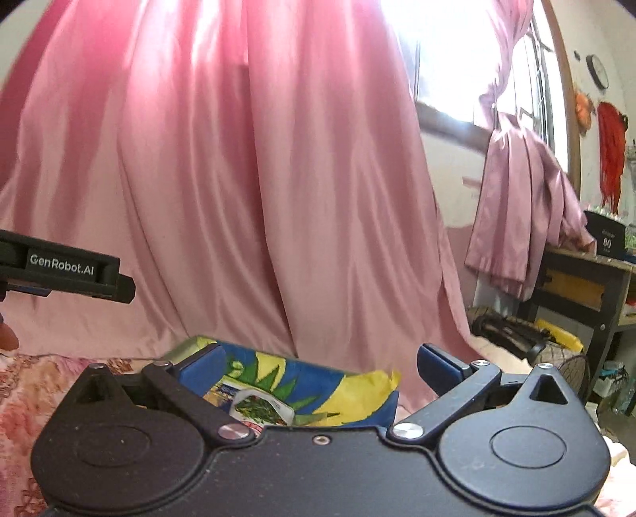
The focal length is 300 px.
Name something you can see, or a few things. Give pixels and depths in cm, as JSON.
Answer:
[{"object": "green-and-white snack bag", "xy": [260, 409], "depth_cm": 34.5}]

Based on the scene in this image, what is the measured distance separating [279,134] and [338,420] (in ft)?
1.487

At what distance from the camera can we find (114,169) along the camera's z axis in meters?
0.486

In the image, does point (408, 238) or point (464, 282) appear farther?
point (464, 282)

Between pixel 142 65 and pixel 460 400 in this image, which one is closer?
pixel 460 400

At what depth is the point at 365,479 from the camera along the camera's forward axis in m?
0.044

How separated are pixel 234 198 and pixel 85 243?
34.2 centimetres

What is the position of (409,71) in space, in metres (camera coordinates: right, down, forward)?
(0.238, -0.545, 0.638)

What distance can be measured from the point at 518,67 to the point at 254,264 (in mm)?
1115

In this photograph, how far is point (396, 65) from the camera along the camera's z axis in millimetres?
439

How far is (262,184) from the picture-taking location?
479 mm

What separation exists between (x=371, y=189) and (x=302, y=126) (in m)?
0.171

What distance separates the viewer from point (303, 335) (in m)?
0.530

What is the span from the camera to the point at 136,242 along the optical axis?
20.21 inches

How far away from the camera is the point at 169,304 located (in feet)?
1.737

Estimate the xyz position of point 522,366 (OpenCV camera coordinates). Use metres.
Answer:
(0.335, 0.152, 0.396)

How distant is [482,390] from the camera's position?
0.232ft

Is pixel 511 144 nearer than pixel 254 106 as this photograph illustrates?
No
